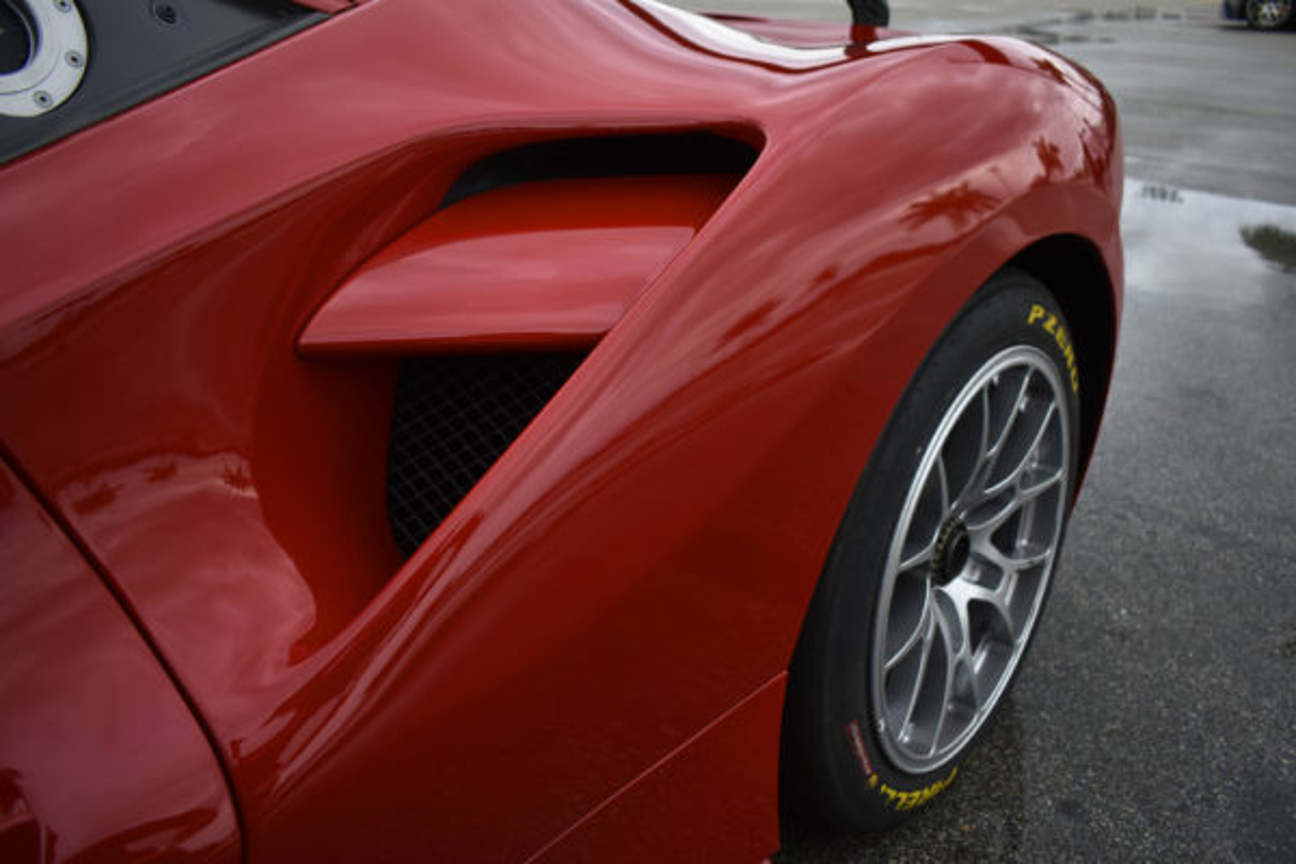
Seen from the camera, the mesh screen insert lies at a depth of 118 cm.
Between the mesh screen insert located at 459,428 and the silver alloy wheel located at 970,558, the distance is 75 cm.
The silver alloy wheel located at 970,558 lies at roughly 162 cm from the camera.
